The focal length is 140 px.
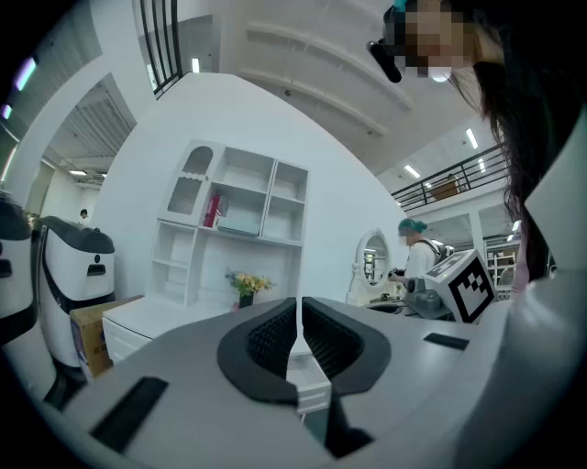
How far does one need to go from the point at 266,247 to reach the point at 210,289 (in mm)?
548

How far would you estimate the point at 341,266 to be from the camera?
4.397ft

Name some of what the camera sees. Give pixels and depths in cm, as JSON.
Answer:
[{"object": "flowers", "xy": [246, 284], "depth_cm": 78.9}]

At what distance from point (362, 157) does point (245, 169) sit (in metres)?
5.176

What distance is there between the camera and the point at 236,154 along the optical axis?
38.15 inches

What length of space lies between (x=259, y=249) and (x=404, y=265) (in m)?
2.115

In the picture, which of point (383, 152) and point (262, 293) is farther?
point (383, 152)

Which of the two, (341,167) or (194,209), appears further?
(341,167)

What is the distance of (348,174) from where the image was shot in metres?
1.600

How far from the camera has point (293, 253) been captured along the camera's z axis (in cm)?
112.3

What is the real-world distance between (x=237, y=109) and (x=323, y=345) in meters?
1.987

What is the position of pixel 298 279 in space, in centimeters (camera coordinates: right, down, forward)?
(2.4, 32.7, 93.0)

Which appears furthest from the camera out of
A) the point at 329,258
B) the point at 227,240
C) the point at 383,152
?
the point at 383,152

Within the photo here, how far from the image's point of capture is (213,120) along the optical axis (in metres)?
1.080

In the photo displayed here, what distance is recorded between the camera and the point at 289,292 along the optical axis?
1033 mm

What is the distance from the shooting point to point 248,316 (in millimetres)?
75

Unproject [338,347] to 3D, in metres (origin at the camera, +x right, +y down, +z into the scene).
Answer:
(0.026, 0.068, 0.066)

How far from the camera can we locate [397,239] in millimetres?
1792
